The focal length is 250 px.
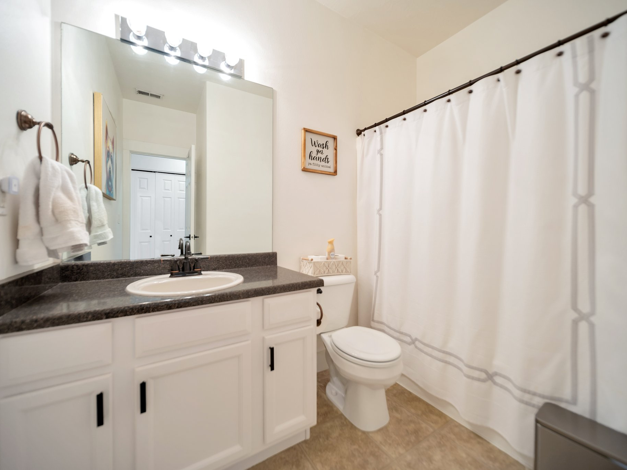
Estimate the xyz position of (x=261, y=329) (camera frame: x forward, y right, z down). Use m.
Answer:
(1.10, -0.23, 0.42)

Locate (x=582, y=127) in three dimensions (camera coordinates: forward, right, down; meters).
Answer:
(1.05, 1.10, -0.44)

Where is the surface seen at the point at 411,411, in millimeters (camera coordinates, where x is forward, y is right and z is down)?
(1544, 600, 1086)

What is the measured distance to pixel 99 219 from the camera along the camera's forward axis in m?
1.16

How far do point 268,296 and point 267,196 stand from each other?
0.78 m

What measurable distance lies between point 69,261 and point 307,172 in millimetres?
1430

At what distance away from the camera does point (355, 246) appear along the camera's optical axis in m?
2.11

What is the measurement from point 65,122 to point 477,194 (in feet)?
6.77

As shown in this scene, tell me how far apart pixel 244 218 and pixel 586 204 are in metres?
1.64

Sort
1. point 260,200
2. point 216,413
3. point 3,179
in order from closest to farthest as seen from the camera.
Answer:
point 3,179, point 216,413, point 260,200

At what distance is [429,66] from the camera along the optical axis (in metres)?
2.31

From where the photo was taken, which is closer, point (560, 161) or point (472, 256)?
point (560, 161)

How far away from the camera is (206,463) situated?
97cm

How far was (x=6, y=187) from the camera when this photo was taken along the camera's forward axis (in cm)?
73

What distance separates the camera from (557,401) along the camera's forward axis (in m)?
1.10

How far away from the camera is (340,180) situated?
6.60 ft

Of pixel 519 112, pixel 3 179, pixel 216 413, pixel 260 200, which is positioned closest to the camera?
pixel 3 179

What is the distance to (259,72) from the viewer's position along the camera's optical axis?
1.63 m

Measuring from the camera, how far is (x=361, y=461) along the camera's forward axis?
1.20 meters

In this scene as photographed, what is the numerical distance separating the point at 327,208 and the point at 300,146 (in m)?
0.50

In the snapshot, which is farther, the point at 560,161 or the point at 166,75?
the point at 166,75

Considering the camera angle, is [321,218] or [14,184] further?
[321,218]

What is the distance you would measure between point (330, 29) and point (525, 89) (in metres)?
1.42
